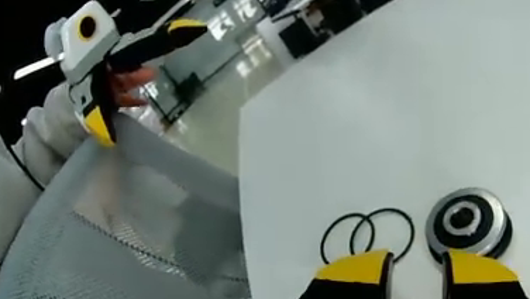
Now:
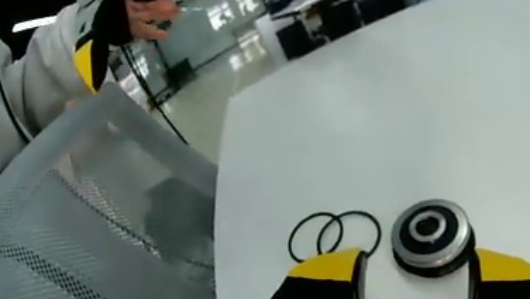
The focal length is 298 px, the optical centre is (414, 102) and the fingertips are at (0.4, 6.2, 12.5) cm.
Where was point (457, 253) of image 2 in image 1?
[495, 243]
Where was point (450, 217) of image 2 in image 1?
[484, 206]
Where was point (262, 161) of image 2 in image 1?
[283, 167]
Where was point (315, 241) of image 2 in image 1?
[347, 243]
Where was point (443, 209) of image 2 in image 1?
[476, 198]
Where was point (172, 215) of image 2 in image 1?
[199, 234]
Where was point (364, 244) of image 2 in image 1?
[396, 243]
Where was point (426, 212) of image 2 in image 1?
[459, 203]
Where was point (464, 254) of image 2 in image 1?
[502, 242]
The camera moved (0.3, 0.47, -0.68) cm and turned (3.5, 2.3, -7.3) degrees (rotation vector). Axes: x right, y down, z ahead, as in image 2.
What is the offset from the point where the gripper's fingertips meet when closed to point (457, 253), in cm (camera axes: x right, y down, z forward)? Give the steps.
Same point in image 1: (495, 243)
Lens distortion: significant, but it mostly cancels in the depth
Without the rotation = (495, 243) rotated by (-3.5, -2.3, 7.3) degrees = (465, 273)
Parallax in y = 273 - 253 = 20 px
Pixels from centre = 273 - 102 = 171 px
Depth = (focal length * move down - pixels from centre * move ahead) / parallax = (298 * 0.47 - 171 * (-0.68)) / 20 = (140.06 - (-116.28)) / 20 = 256.34 / 20 = 12.8 cm
Right of the camera ≈ 2.0 cm
Down from the camera ≈ 7.2 cm
Offset = (right, down, depth) - fingertips = (2.0, 7.2, 12.8) - (0.4, 6.2, 12.5) = (1.6, 1.0, 0.3) cm
Is that point where the fingertips would close? maybe
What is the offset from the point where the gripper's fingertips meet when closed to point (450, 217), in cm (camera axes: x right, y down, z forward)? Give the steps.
Same point in image 1: (484, 206)
Lens distortion: small
Without the rotation = (484, 206) rotated by (-3.5, -2.3, 7.3) degrees = (458, 233)
Parallax in y = 233 - 217 = 16 px
Pixels from centre = 233 - 102 = 131 px
Depth = (focal length * move down - pixels from centre * move ahead) / parallax = (298 * 0.47 - 131 * (-0.68)) / 16 = (140.06 - (-89.08)) / 16 = 229.14 / 16 = 14.3 cm
Right of the camera ≈ 1.8 cm
Down from the camera ≈ 5.9 cm
Offset = (right, down, depth) - fingertips = (1.8, 5.9, 14.3) - (0.4, 6.2, 12.5) = (1.4, -0.3, 1.8) cm
Is that point where the fingertips would close? no
